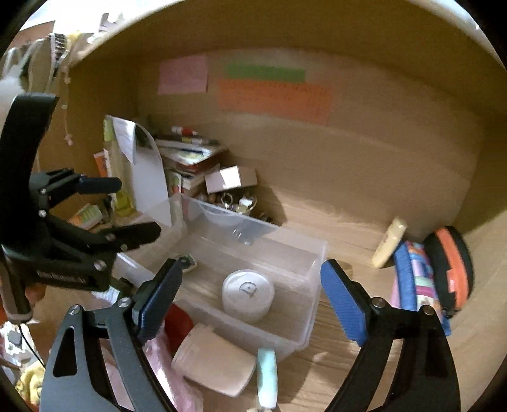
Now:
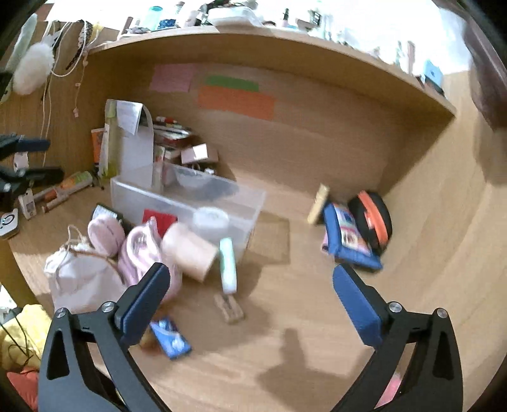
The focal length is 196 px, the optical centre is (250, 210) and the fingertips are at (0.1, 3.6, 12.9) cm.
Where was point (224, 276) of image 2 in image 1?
[262, 395]
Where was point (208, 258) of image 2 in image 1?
[242, 381]
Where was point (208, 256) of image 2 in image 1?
[240, 379]
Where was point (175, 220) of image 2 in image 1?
[194, 323]
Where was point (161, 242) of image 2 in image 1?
[173, 362]
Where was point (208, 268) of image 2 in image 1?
[239, 390]
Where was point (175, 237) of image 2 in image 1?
[194, 356]
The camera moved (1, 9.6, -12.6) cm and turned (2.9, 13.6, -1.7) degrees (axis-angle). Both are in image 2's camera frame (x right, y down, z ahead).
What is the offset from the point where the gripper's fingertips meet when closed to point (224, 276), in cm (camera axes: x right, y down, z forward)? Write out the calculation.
In image 1: (262, 395)
Lens distortion: too large to triangulate
Depth ≈ 24.1 cm
Right of the camera ≈ -3.3 cm
Down from the camera ≈ 8.5 cm
Offset = (right, down, depth) - fingertips = (-3.3, 8.5, 24.1) - (0.1, 3.6, 12.9) = (-3.4, 4.9, 11.2) cm
Is that point where the fingertips would close? no
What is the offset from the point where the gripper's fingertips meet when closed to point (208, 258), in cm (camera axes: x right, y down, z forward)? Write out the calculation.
In image 1: (242, 381)
Lens distortion: too large to triangulate
Depth ≈ 23.5 cm
Right of the camera ≈ -5.2 cm
Down from the camera ≈ 5.9 cm
Offset = (right, down, depth) - fingertips = (-5.2, 5.9, 23.5) - (0.1, 3.6, 12.9) = (-5.3, 2.3, 10.6) cm
Is that point where the fingertips would close? no
